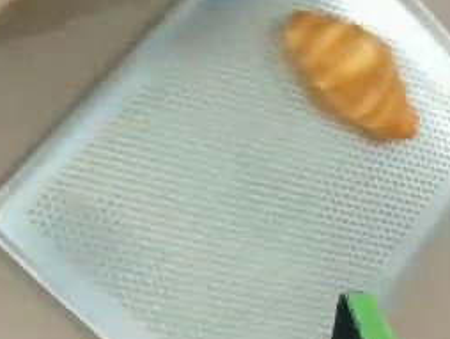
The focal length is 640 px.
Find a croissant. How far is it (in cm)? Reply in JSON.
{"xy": [349, 73], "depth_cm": 49.6}
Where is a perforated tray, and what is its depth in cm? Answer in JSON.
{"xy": [195, 212], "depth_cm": 51.2}
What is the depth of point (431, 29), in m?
0.558
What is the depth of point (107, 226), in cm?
50.1
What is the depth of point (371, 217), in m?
0.532
